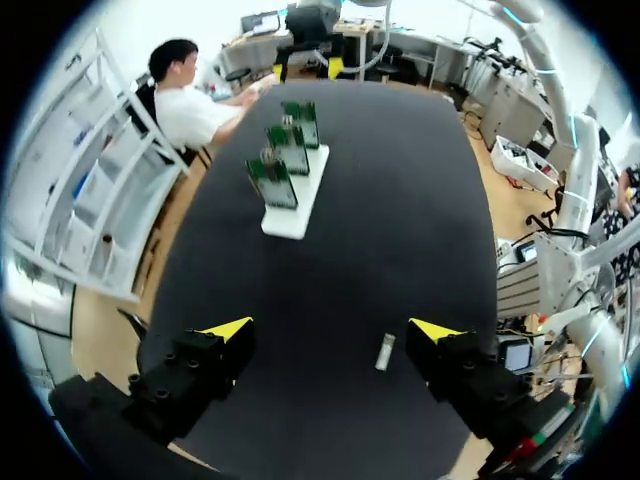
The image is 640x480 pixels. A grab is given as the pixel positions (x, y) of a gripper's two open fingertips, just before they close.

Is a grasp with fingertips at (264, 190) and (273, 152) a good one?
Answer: Yes

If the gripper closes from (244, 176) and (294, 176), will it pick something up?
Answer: Yes

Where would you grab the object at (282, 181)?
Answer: [[246, 174], [294, 175]]

